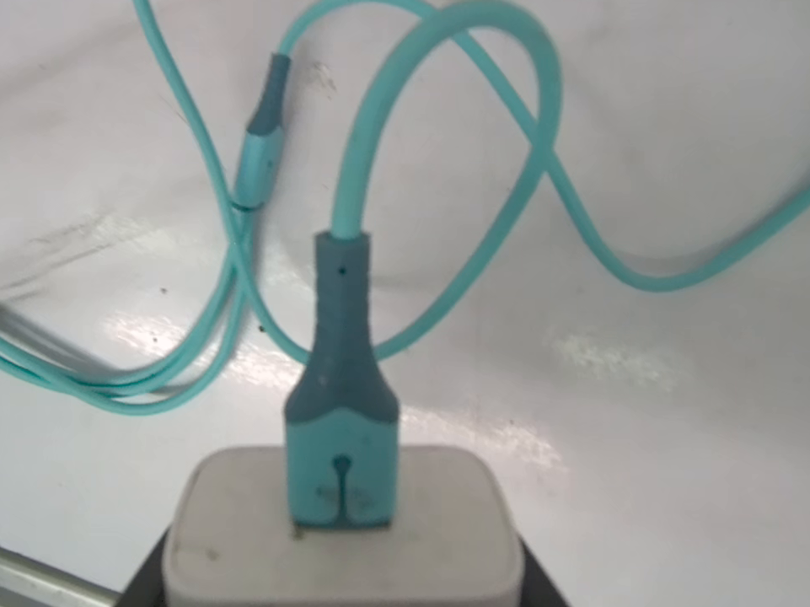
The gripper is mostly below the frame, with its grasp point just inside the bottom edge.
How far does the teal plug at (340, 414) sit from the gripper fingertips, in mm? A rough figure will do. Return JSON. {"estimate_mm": 46}
